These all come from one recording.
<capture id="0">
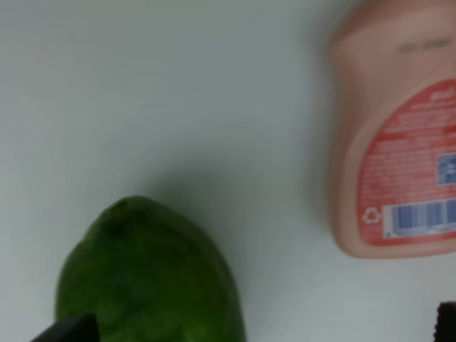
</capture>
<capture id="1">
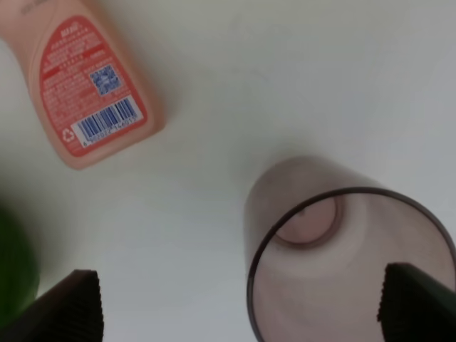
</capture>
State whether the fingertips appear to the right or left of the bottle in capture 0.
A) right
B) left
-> B)
